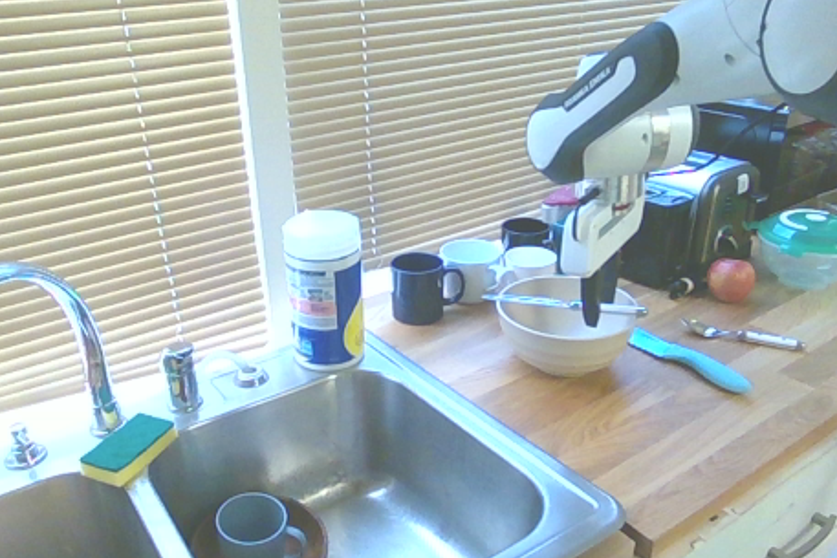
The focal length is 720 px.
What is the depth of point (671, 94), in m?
0.596
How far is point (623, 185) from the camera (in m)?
0.856
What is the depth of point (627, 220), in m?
0.937
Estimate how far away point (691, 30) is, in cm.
56.6
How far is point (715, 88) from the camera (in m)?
0.575
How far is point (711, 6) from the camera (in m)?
0.550
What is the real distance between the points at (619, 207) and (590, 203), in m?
0.046
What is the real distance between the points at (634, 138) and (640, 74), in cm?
15.2
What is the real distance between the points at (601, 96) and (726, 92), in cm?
10.7
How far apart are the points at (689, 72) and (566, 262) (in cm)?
32.3
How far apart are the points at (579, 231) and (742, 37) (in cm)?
34.1
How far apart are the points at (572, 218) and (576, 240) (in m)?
0.030
